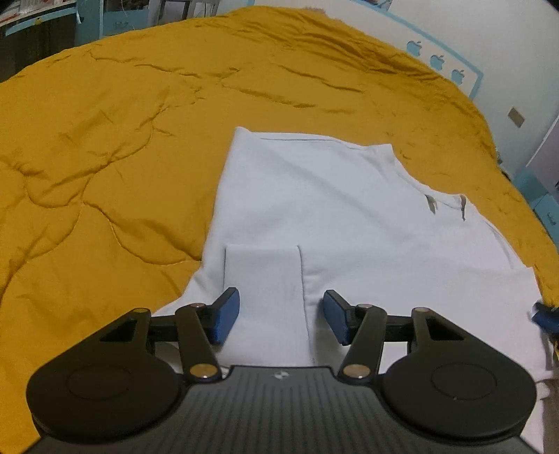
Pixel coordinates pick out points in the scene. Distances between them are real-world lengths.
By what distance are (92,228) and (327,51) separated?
4.164ft

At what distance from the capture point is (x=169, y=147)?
8.94 inches

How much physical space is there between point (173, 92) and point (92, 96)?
12.1 cm

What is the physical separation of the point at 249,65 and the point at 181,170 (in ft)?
1.561

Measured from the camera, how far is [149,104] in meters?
0.271

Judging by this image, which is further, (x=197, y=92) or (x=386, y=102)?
(x=386, y=102)

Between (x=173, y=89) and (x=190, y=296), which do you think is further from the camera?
(x=173, y=89)

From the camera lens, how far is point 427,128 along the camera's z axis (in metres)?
0.697

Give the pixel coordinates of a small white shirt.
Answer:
[314,210]

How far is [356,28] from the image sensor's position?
124.3cm

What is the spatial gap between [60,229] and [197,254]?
10.3 cm

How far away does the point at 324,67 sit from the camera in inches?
31.96

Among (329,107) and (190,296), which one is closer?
(190,296)

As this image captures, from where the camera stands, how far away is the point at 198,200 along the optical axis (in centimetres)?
19.4

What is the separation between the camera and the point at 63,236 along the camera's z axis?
130 millimetres

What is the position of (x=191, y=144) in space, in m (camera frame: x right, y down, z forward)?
(-0.089, -0.088, 0.244)

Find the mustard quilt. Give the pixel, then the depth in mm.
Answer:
(105, 140), 200 mm

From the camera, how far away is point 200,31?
0.697m

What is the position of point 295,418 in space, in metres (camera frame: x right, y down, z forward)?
(0.003, 0.041, 0.047)
